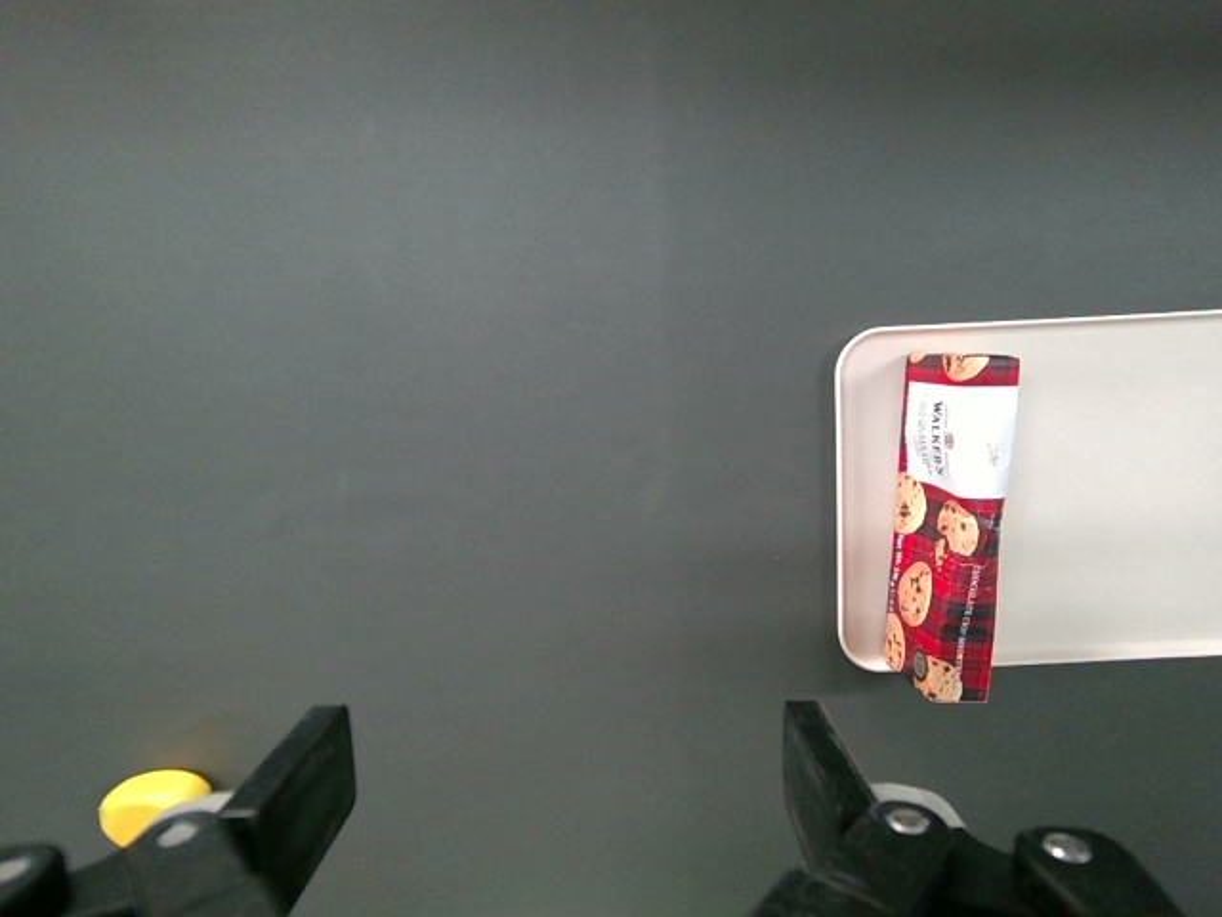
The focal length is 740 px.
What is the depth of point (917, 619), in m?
0.523
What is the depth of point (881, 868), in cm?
9.1
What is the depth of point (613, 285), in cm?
53.4
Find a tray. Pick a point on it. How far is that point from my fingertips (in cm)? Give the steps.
Where the fingertips would meet: at (561, 705), depth ≈ 16.3 cm
Tray: at (1114, 505), depth ≈ 55.6 cm
Ahead = object depth − fingertip depth = 55.6 − 16.3 = 39.3 cm
Right of the fingertips ≈ 38.8 cm
Down from the fingertips ≈ -2.5 cm
Straight-line distance = √(ahead² + right² + down²) = √(39.3² + 38.8² + (-2.5)²) = 55.3 cm
